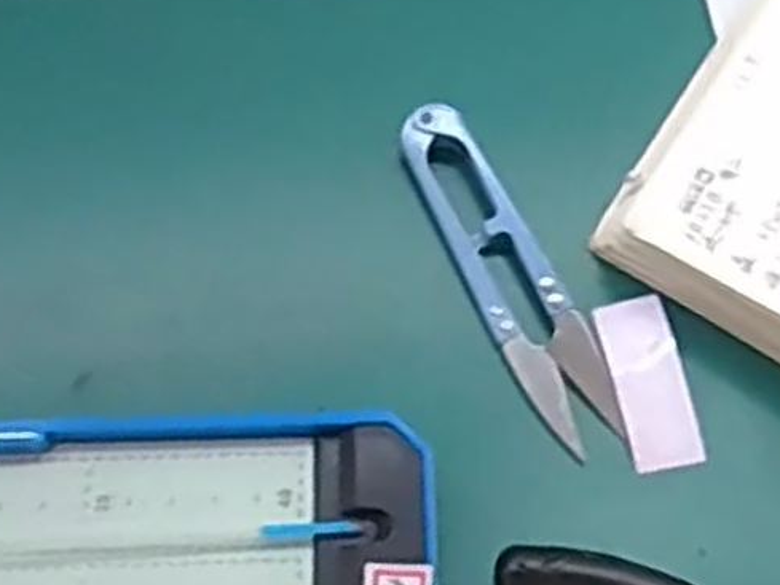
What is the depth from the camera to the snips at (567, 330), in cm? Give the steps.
Opposite edges: (428, 105), (627, 444)
Physical span parallel to the image plane ≈ 10.5 cm
Span in pixels = √((627 − 428)² + (444 − 105)²) = 393 px
Focal length ≈ 1200 px
Distance = focal length × physical span ÷ span in pixels = 1200 × 10.5 ÷ 393 = 32.1 cm
